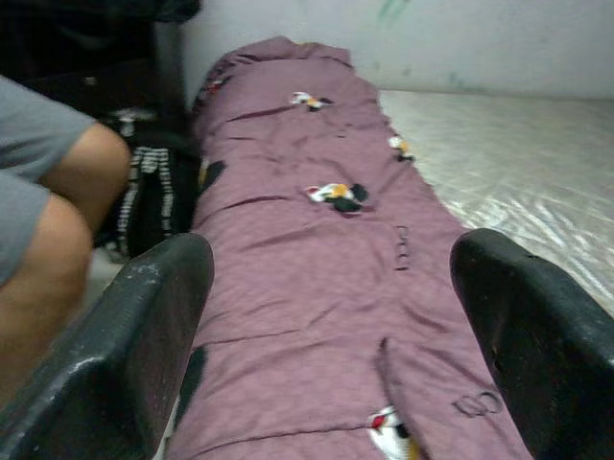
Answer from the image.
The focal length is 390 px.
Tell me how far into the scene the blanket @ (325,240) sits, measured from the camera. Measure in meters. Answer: About 0.649 metres from the camera.
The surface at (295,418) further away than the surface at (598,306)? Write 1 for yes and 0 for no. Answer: 1
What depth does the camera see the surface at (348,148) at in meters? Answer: Approximately 0.919 metres.
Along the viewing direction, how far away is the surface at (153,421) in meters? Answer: 0.069 metres, roughly.
